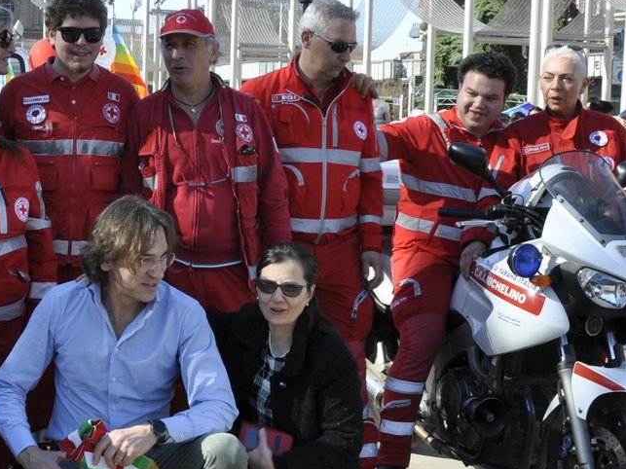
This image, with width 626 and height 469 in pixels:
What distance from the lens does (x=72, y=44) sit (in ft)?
14.3

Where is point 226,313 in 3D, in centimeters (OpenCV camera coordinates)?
(-33, 30, 433)

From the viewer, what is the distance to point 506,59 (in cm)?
539

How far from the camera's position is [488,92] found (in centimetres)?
520

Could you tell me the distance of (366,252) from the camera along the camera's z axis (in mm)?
5005

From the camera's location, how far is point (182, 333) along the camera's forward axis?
3839 mm

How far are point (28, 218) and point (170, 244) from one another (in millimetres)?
728

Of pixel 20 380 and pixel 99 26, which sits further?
pixel 99 26

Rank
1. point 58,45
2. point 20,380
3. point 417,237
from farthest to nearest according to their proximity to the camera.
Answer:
point 417,237 → point 58,45 → point 20,380

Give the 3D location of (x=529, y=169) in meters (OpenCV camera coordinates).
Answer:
(0.95, -0.28, 5.26)

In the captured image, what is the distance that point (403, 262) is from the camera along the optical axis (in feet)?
17.0

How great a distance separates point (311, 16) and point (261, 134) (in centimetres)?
59

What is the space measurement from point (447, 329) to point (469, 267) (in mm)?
317

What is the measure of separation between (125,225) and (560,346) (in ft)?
5.96

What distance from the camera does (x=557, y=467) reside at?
442 centimetres

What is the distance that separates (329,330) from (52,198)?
126cm

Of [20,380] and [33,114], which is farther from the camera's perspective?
[33,114]

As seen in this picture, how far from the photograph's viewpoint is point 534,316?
14.6 ft

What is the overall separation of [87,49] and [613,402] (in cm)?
236

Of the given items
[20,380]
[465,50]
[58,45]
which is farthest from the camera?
[465,50]

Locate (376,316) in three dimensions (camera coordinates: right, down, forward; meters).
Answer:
(0.31, 0.42, 5.89)

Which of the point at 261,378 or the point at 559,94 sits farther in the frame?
the point at 559,94

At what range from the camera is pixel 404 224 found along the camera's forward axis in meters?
5.23
